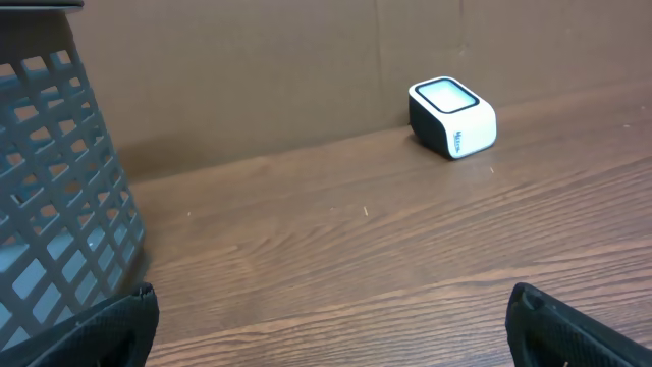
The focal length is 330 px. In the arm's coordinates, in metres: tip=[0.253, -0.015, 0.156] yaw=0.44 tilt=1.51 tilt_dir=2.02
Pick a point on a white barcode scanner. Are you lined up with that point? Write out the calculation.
White barcode scanner: at (451, 115)
Going straight down, the gripper lands: below the picture
Gap right in the picture ≈ 0.163 m
Gap up in the picture ≈ 0.391 m
Picture right, in the arm's axes = (cos(yaw), sin(yaw)) = (cos(0.44), sin(0.44)) = (0.905, 0.426)
Picture up, in the arm's axes = (-sin(yaw), cos(yaw)) = (-0.426, 0.905)
Move = gap right × picture right + gap up × picture up = 0.163 × (0.905, 0.426) + 0.391 × (-0.426, 0.905) = (-0.019, 0.423) m
New position = tip + move = (0.253, -0.015) + (-0.019, 0.423) = (0.234, 0.408) m
Distance to move = √((-0.019)² + 0.423²) = 0.423 m
Lined up (within 0.02 m)? 0.423 ≥ 0.02, so no
